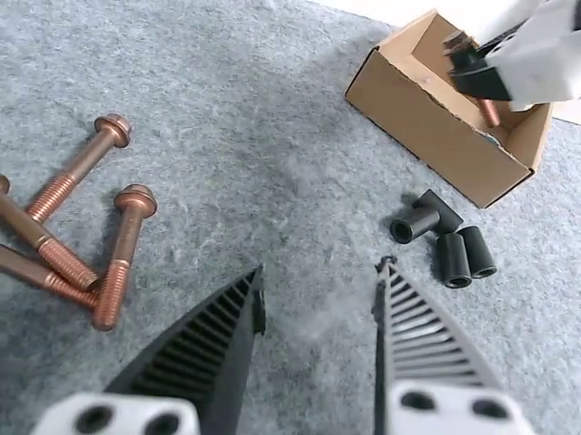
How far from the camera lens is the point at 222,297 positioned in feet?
0.376

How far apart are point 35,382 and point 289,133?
0.211 meters

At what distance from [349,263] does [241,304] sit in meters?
0.146

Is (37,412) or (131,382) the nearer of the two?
(131,382)

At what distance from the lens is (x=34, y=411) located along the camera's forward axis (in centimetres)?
15.2

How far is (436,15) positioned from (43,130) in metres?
0.369

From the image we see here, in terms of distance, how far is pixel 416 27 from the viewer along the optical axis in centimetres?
37.4

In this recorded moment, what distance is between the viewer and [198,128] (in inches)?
10.49

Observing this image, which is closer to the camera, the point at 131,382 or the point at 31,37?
the point at 131,382

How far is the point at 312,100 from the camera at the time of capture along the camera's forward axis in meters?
0.333

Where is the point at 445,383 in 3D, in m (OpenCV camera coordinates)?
(0.030, 0.033, 0.081)

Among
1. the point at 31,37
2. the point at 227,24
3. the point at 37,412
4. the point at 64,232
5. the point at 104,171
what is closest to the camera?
the point at 37,412

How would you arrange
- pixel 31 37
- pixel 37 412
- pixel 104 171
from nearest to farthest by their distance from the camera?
pixel 37 412 < pixel 104 171 < pixel 31 37

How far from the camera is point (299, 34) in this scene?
1.247ft

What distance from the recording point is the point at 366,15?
1.500ft

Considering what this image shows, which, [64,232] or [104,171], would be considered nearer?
[64,232]

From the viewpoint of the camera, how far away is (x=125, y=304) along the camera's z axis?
187 millimetres

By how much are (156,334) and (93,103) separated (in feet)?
0.479

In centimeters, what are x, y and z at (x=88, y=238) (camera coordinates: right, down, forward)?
(-9.7, 1.1, 19.8)

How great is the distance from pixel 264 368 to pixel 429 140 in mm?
221

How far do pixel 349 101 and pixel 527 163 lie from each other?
14.7 centimetres

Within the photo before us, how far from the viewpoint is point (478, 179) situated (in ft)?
1.047

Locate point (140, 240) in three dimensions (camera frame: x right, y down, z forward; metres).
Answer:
(-0.076, 0.012, 0.207)
